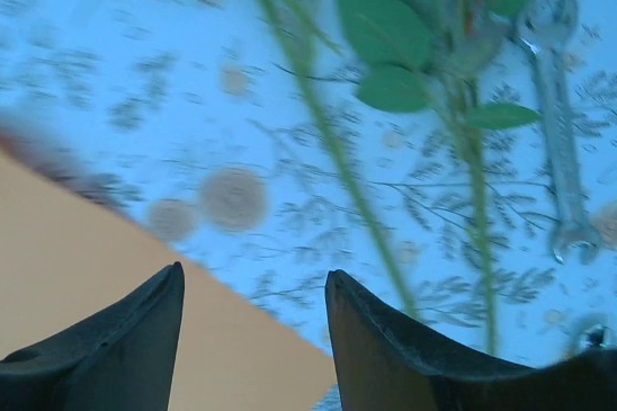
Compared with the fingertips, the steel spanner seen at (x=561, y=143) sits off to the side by 16.7 centimetres right.
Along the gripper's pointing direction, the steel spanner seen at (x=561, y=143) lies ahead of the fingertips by 10.6 centimetres.
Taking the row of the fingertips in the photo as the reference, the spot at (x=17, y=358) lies below it.
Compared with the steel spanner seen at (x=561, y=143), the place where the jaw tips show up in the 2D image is lower.
